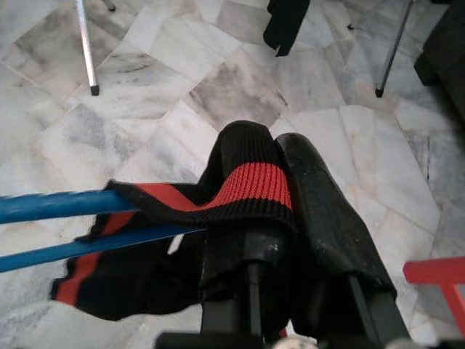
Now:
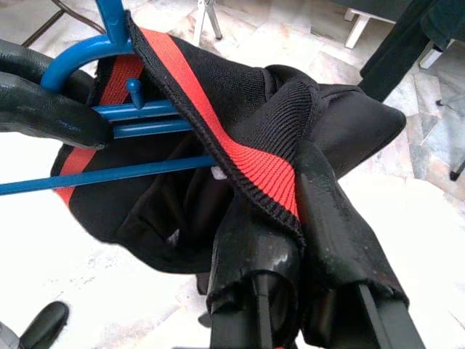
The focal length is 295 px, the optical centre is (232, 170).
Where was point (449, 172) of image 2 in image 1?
[374, 91]
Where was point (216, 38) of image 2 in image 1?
[109, 9]
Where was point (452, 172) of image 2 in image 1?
[377, 90]
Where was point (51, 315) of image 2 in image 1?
out of view
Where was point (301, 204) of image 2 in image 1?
on the gripper
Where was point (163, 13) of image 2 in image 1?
out of view
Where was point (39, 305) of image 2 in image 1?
out of view
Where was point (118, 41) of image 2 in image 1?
moved
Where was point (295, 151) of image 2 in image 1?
on the gripper
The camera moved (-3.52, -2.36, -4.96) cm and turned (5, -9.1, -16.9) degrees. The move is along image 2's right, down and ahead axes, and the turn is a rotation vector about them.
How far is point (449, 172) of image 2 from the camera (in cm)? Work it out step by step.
Same point in image 1: (374, 91)
Lens distortion: small
Corrected for the turn = (374, 91) rotated by (-5, 9.1, 16.9) degrees = (449, 167)
Shift in y = 167 − 172 = -5 px, too small to triangulate
Estimated depth ≈ 110.9 cm
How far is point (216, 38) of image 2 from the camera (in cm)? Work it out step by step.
Same point in image 1: (109, 9)
Lens distortion: small
Corrected for the turn = (109, 9) rotated by (-5, 9.1, 16.9) degrees = (208, 27)
Shift in y = 27 − 38 = -11 px
Pixels from centre = 27 − 170 = -143 px
Depth = (focal length × move down − pixels from centre × move ahead) ÷ shift = (295 × (-2.36) − (-143) × (-4.96)) ÷ (-11) = (-696.2 − 709.28) ÷ (-11) = -1405.48 ÷ (-11) = 127.8 cm
